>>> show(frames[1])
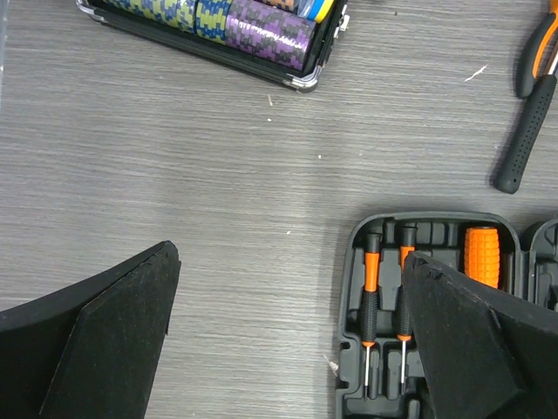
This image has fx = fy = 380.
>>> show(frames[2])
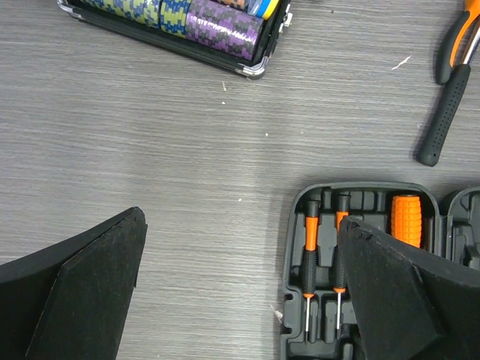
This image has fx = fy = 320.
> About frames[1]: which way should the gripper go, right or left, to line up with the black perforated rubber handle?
Right.
